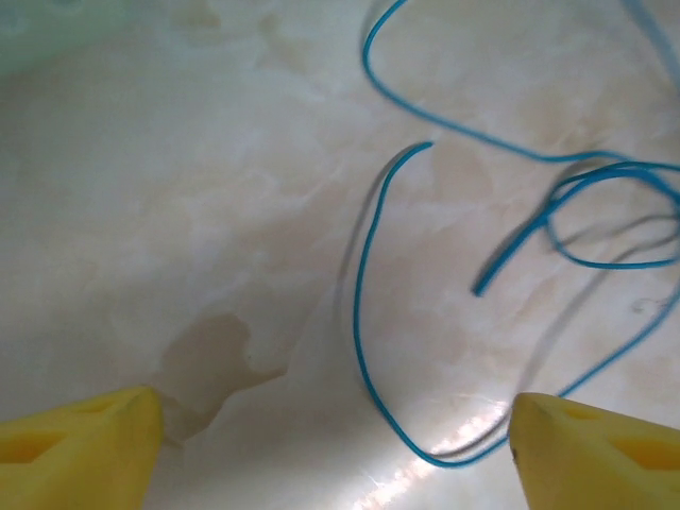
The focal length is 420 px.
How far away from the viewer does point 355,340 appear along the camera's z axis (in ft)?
0.42

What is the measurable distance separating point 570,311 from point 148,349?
139 millimetres

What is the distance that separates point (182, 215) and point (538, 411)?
0.10 meters

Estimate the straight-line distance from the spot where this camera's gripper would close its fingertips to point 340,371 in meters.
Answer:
0.03

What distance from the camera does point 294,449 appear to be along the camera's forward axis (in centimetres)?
12.1

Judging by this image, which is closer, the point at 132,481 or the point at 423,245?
the point at 132,481

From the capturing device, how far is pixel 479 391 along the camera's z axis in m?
0.14

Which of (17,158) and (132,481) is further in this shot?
(17,158)

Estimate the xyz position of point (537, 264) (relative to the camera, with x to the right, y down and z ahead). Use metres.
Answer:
(0.072, 0.002, 0.146)

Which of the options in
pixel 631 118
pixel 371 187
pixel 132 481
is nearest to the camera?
pixel 132 481

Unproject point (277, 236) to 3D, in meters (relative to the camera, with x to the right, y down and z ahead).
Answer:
(-0.017, -0.007, 0.128)

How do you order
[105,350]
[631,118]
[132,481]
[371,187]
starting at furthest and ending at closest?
[631,118], [371,187], [105,350], [132,481]

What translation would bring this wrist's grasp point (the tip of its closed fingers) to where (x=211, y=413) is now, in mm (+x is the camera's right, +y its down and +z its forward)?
(-35, 10, 24)

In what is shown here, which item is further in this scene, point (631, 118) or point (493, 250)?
point (631, 118)

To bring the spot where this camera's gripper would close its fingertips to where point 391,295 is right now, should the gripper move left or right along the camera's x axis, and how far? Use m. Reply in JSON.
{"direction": "right", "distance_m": 0.018}

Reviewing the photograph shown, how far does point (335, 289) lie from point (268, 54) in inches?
3.08

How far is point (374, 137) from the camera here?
13.8cm

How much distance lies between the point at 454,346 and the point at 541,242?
50 millimetres

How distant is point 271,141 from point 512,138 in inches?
3.41

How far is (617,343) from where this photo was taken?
149mm

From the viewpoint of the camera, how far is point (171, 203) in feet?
0.40

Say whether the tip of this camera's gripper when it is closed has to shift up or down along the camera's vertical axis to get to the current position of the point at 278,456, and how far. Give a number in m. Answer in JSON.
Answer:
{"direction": "down", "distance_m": 0.023}

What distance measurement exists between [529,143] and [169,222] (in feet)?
0.42

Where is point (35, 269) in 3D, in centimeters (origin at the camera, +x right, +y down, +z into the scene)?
(-8.1, 0.3, 11.2)

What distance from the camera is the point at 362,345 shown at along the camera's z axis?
12.9 centimetres

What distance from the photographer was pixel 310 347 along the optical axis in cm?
12.6

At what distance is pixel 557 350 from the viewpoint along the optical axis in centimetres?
14.4
